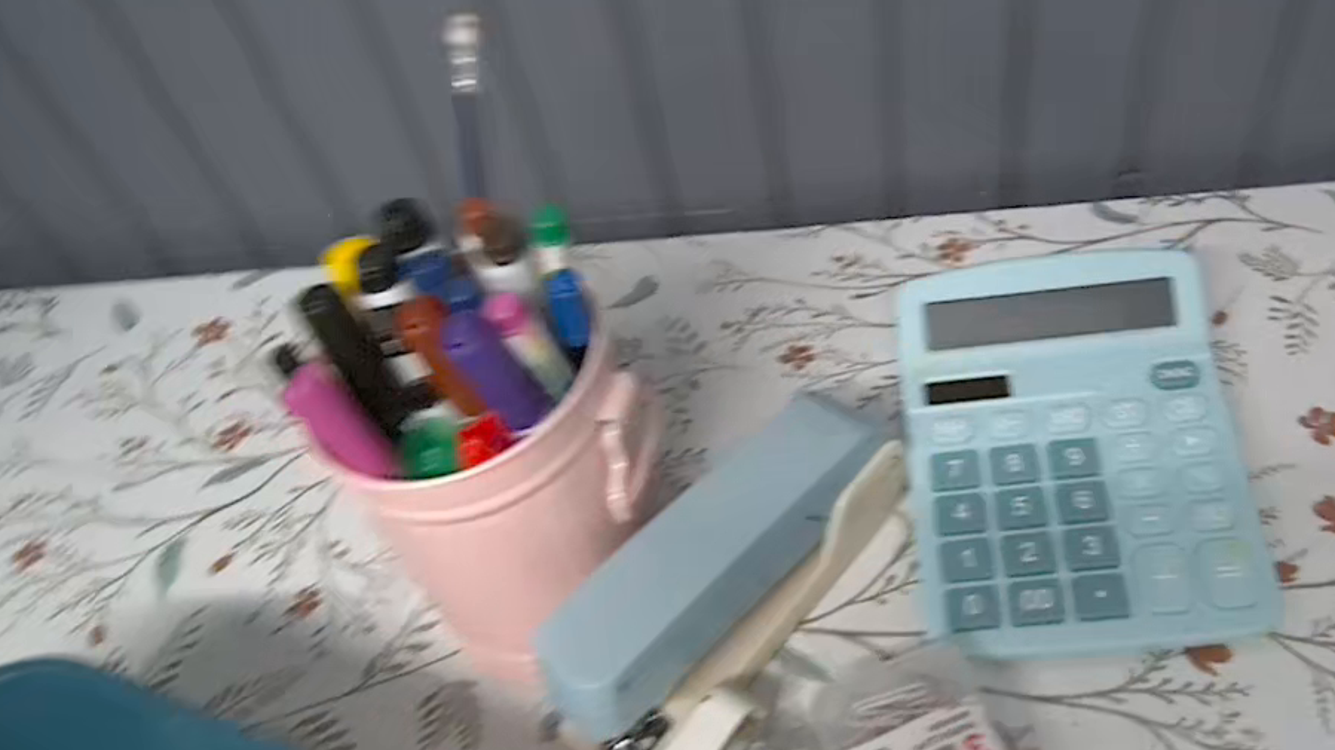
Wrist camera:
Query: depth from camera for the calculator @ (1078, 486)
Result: 35.7 cm.
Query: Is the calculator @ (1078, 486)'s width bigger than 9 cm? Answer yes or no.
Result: Yes.
